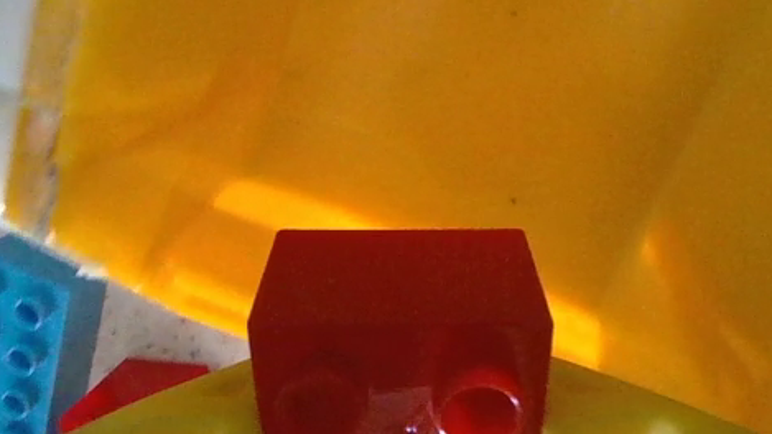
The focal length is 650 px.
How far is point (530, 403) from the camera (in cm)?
7.6
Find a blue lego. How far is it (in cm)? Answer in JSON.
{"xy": [32, 324], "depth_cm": 17.7}
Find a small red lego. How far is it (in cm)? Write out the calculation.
Location: (400, 342)
Edge pixels: (255, 384), (545, 384)
Size in pixels = 545 - 255 = 290 px
Actual size ≈ 3.4 cm
Depth = focal length · actual size / size in pixels = 650 · 3.4 / 290 = 7.6 cm
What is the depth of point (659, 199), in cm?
15.1
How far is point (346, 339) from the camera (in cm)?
7.4
